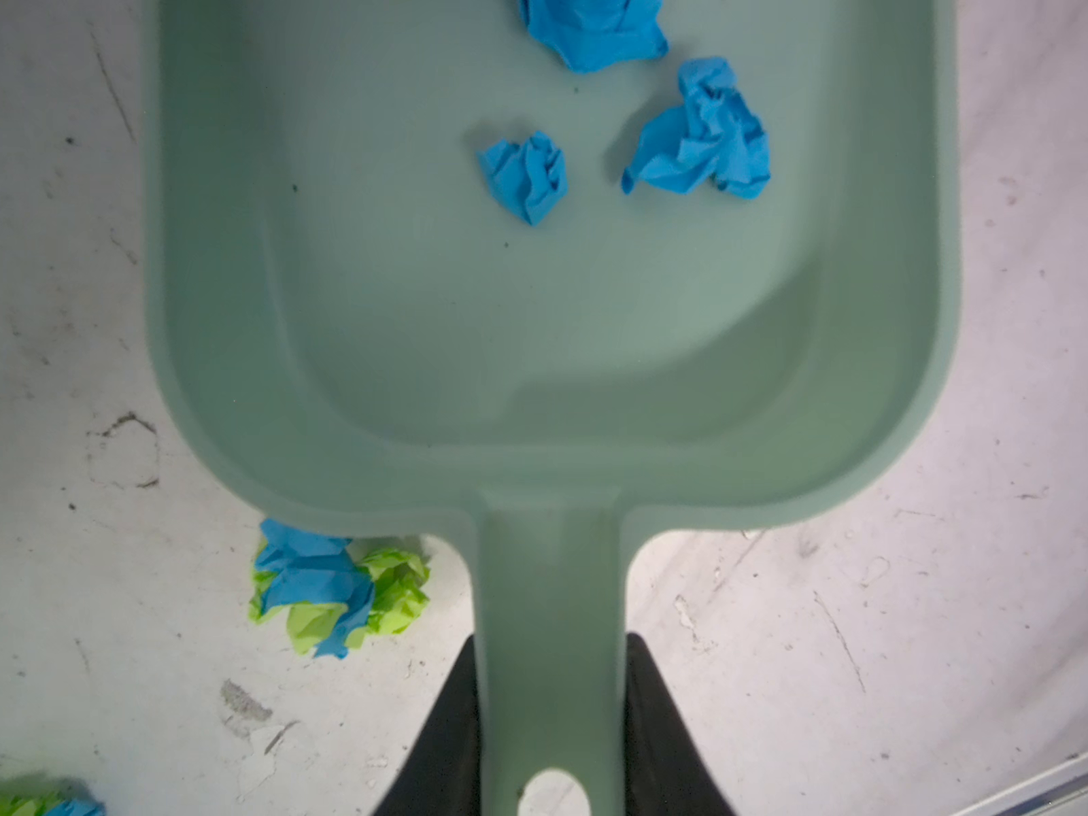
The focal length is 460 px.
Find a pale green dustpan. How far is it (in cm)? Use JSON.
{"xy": [551, 339], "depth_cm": 10.7}
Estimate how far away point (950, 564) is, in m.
0.139
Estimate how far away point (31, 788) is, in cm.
16.1
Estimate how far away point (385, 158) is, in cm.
10.2
